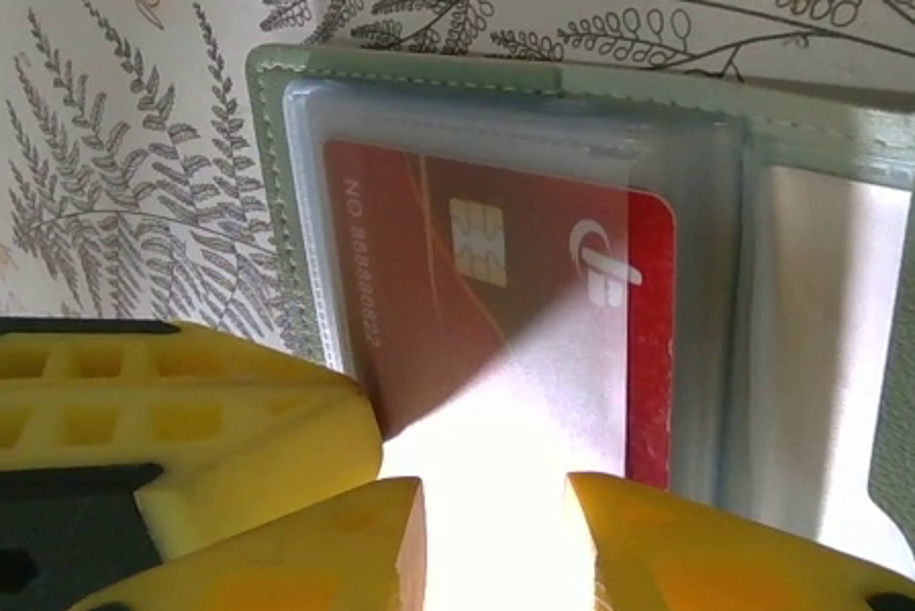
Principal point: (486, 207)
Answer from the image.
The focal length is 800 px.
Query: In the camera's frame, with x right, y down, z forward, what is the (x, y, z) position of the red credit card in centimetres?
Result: [0.0, 0.8, 10.3]
